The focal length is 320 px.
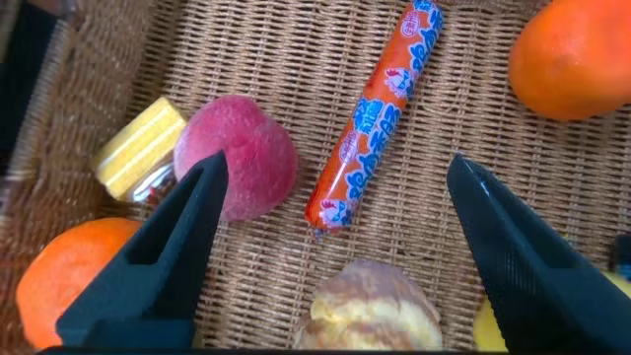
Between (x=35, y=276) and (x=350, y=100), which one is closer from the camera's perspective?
(x=35, y=276)

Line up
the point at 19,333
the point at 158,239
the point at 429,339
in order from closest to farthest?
the point at 158,239, the point at 429,339, the point at 19,333

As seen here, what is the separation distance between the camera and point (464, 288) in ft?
0.692

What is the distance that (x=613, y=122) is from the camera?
222 millimetres

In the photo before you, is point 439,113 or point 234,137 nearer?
point 234,137

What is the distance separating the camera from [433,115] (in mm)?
227

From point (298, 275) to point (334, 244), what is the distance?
32 mm

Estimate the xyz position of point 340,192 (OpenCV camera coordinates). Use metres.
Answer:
(0.017, 0.007, 0.195)

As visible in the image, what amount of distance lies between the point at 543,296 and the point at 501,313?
2.2 centimetres

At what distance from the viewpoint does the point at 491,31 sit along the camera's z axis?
232 mm

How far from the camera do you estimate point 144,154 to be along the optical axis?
20.0cm

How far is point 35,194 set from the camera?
6.86 inches

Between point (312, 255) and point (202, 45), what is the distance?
0.567ft

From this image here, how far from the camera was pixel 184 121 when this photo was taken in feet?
0.670

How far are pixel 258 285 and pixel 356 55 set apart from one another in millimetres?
177

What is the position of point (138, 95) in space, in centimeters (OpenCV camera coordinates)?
(-12.8, -6.3, 23.3)

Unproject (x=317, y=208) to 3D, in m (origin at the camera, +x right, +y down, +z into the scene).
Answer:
(0.003, 0.017, 0.196)

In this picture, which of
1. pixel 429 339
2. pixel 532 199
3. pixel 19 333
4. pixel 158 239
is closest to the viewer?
pixel 158 239

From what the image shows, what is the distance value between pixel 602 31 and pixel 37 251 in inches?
13.19

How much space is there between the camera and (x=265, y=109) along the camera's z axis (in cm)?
23.2

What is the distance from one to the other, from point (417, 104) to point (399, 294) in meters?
0.137

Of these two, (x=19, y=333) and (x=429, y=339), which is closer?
(x=429, y=339)

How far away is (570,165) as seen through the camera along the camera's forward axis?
220 millimetres
